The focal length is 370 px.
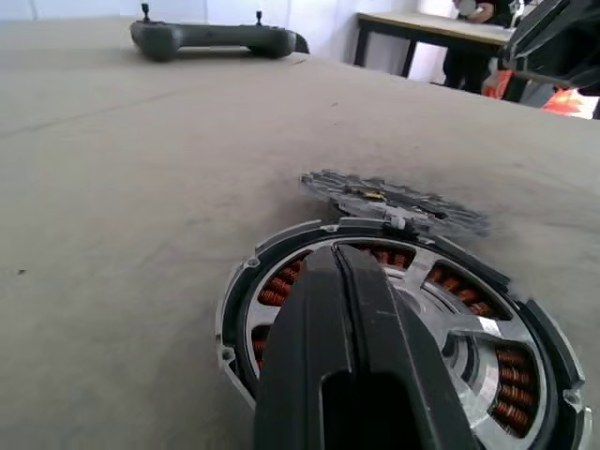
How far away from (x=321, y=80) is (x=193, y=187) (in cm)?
29.5

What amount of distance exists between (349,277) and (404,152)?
0.719 ft

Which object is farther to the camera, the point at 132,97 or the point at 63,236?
the point at 132,97

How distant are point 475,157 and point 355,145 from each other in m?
0.098

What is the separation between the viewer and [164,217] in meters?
0.169

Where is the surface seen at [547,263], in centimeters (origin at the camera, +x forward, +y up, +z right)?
(17.8, -1.8, 12.1)

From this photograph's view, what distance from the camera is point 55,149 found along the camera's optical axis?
0.212 m

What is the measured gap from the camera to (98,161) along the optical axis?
0.675 feet

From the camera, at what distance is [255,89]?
367 millimetres

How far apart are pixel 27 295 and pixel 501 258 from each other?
0.199 metres

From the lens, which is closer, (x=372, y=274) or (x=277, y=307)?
(x=372, y=274)

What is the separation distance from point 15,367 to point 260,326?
2.75 inches

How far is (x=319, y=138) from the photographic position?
276 millimetres

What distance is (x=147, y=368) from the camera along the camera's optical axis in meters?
0.106

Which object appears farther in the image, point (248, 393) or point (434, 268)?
point (434, 268)

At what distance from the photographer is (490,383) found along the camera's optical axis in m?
0.100

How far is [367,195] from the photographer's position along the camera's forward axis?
0.181m

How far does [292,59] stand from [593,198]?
0.410 meters

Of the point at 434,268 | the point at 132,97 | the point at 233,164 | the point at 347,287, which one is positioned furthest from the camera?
the point at 132,97

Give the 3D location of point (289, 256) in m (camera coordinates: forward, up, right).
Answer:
(0.126, -0.010, -0.004)

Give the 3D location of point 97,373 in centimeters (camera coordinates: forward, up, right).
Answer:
(10.3, -4.2, -5.8)

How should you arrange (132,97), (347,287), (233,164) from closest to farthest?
(347,287) → (233,164) → (132,97)

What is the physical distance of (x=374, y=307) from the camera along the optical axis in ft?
0.220
